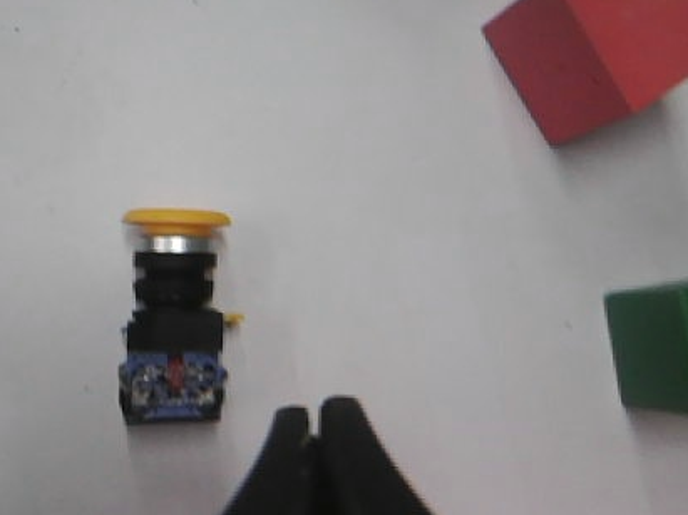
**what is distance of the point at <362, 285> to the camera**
approx. 13 inches

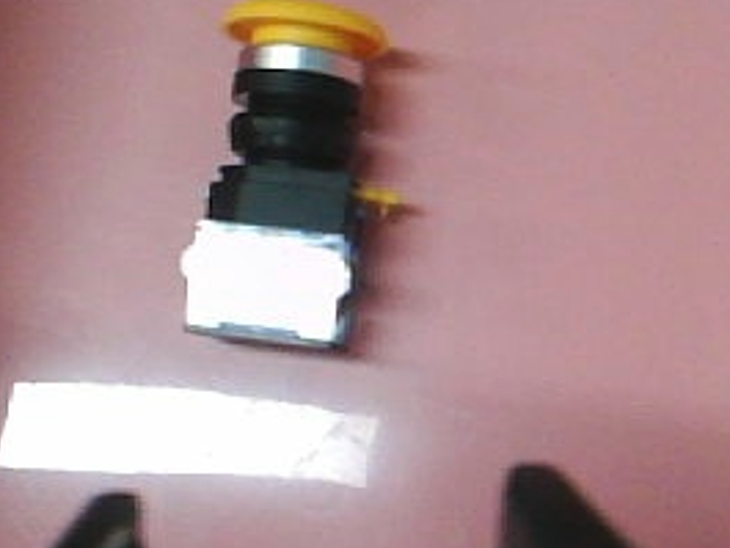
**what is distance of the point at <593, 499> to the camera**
approx. 12 inches

